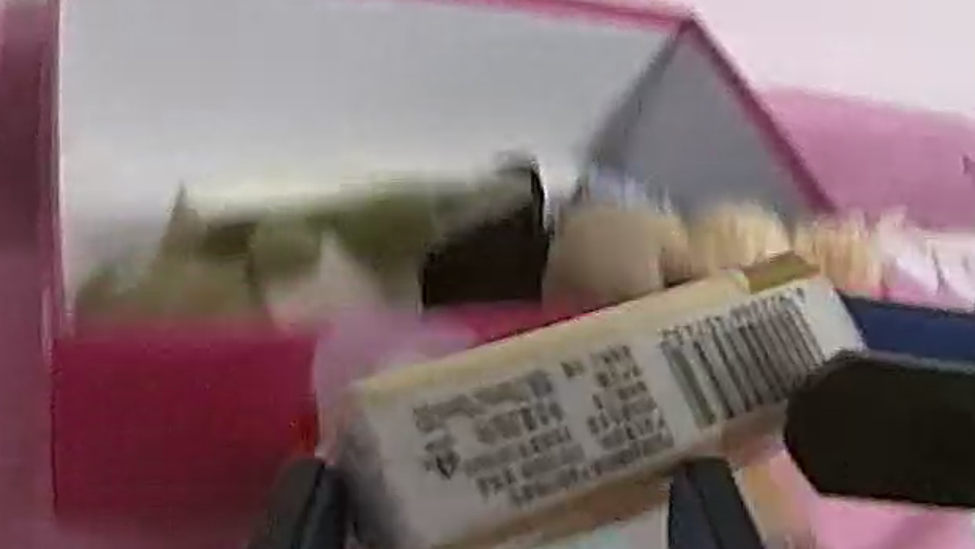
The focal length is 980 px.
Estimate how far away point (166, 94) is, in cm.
37.3
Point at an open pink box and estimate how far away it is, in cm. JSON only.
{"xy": [165, 407], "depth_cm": 23.7}
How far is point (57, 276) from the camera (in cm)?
22.0
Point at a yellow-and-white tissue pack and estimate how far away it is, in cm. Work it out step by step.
Pixel: (607, 423)
Edge pixels: (570, 319), (634, 515)
Size in pixels = √((634 − 570)² + (515 − 319)²) = 206 px
True size ≈ 2.7 cm
Depth = focal length × true size ÷ size in pixels = 980 × 2.7 ÷ 206 = 12.8 cm
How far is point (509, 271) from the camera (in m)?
0.352
